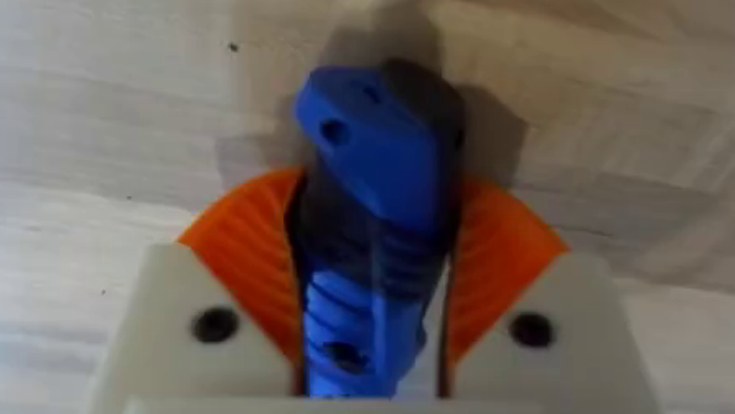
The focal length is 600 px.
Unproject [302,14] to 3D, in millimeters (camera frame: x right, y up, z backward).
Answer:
(-17, 51, -156)

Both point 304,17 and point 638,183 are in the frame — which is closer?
point 304,17

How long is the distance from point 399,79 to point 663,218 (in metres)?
0.107

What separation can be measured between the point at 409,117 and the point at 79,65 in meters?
0.094

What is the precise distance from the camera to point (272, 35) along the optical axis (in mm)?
161

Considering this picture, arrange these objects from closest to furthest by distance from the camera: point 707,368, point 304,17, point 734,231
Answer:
point 304,17
point 734,231
point 707,368

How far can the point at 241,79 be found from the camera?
171mm

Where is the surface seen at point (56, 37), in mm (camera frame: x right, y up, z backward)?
(-85, 46, -162)

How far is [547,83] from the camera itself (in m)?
0.169

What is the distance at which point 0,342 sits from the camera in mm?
263

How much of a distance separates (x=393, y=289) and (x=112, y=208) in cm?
10.6

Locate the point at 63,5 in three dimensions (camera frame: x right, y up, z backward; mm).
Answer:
(-80, 53, -155)

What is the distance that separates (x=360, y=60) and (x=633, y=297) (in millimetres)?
151

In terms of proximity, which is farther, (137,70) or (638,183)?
(638,183)

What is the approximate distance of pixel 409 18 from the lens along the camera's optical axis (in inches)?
6.15

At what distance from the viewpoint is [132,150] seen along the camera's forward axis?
19.0 cm

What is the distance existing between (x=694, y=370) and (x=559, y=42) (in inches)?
7.69

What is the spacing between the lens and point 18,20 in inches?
6.23

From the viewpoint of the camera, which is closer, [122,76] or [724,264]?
[122,76]

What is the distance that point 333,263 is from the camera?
0.170m

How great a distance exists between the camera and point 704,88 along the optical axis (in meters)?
0.172

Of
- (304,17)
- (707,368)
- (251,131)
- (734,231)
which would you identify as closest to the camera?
(304,17)

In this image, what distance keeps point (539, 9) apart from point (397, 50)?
38 mm
